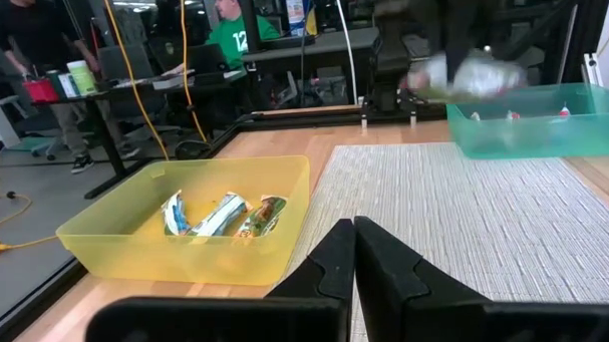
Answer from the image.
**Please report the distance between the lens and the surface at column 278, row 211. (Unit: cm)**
41.9

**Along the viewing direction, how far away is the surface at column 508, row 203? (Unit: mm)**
399

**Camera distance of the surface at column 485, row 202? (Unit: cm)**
40.8

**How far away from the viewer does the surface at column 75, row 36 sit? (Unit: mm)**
3096

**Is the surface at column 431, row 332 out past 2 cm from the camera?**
yes

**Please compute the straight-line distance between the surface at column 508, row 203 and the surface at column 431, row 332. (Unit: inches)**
16.8

